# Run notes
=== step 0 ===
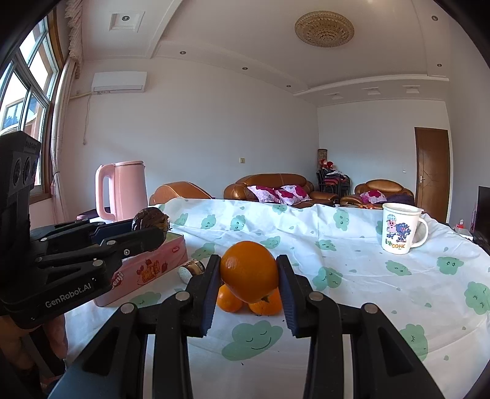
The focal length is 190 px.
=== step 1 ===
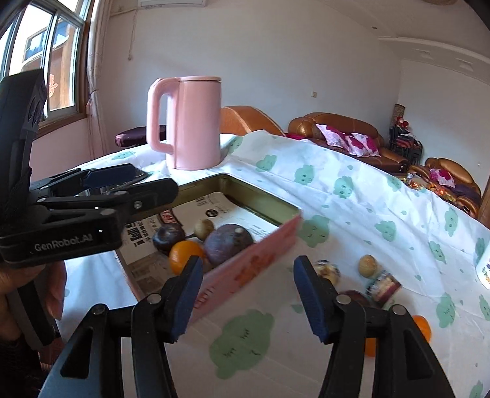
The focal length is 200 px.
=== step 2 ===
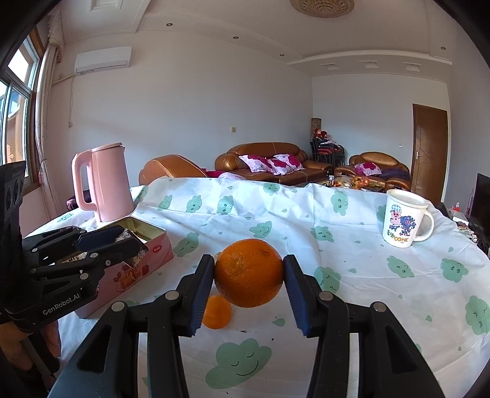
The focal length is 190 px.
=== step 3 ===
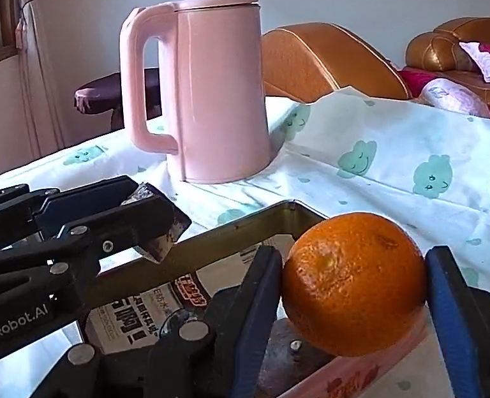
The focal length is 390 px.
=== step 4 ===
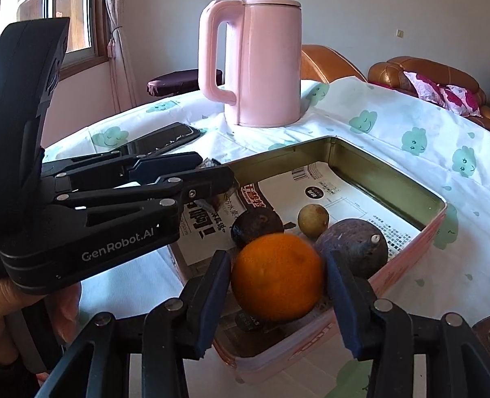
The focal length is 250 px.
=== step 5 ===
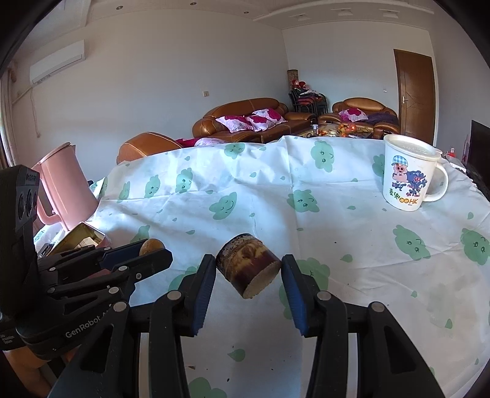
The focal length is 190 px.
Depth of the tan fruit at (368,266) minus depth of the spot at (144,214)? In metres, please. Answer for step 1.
Approx. -0.05m.
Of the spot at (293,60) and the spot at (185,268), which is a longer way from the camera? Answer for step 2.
The spot at (293,60).
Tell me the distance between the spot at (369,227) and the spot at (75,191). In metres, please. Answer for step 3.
Approx. 0.14m.
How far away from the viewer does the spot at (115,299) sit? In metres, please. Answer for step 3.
Approx. 0.28m.
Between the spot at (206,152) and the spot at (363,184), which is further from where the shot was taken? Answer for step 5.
The spot at (206,152).
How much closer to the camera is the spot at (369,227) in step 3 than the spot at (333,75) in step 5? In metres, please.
2.87m.
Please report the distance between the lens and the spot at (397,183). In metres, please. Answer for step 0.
Approx. 2.88m.
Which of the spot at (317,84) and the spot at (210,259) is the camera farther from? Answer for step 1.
The spot at (317,84).
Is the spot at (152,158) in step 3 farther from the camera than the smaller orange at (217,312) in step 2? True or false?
True.
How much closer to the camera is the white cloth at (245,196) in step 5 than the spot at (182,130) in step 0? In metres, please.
2.15m.
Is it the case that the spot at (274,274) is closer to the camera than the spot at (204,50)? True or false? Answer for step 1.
True.
